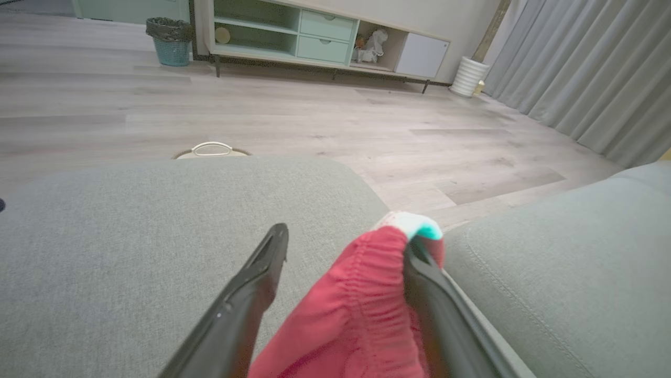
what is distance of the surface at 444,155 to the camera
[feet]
5.1
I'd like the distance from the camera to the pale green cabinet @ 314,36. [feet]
5.8
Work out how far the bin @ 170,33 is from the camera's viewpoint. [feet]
5.0
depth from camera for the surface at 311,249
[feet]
1.0
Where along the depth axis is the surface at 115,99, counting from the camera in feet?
3.9
